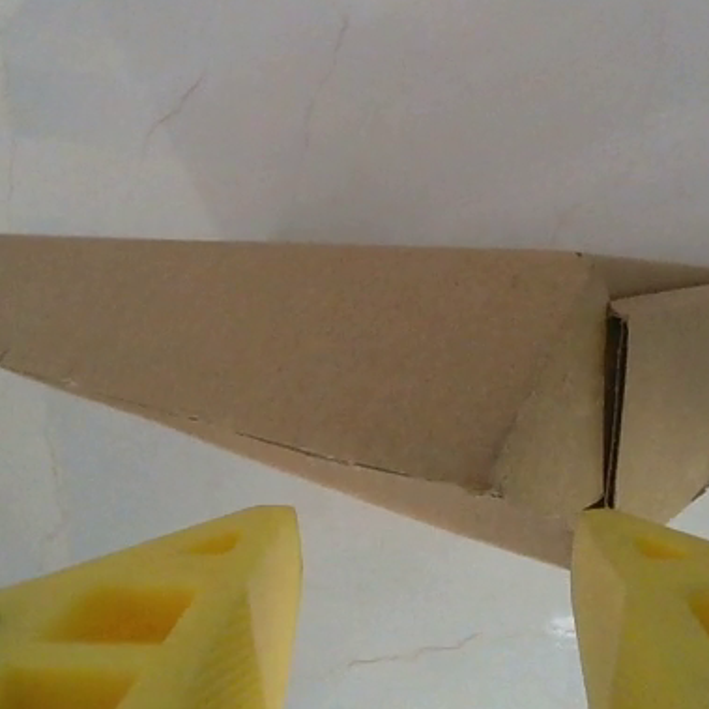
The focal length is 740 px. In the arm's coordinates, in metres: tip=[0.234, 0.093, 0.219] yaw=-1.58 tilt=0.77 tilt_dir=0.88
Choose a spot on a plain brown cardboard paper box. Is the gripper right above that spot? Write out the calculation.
Plain brown cardboard paper box: at (481, 391)
Where the gripper would land: (569, 478)
Gap right in the picture ≈ -0.007 m
Gap up in the picture ≈ 0.016 m
Picture right, in the arm's axes = (cos(yaw), sin(yaw)) = (cos(-1.58), sin(-1.58)) = (-0.009, -1.000)
Picture up, in the arm's axes = (-sin(yaw), cos(yaw)) = (1.000, -0.009)
Move = gap right × picture right + gap up × picture up = -0.007 × (-0.009, -1.000) + 0.016 × (1.000, -0.009) = (0.016, 0.007) m
Target = tip + move = (0.234, 0.093) + (0.016, 0.007) = (0.250, 0.100) m
Distance to move = √(0.016² + 0.007²) = 0.017 m
Lined up (within 0.02 m)? 0.017 < 0.02, so yes
